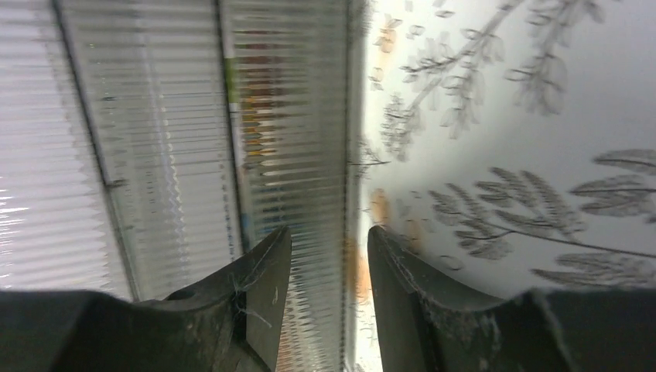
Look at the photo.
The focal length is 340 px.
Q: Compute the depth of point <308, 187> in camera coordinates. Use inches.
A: It's about 6.3 in away.
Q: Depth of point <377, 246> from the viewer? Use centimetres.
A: The camera is 11.6 cm from point <377, 246>.
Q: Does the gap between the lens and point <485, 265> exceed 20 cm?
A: no
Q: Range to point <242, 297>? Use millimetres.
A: 71 mm or so.
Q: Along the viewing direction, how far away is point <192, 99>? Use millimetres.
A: 130 mm, roughly.
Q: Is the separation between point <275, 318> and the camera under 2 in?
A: no
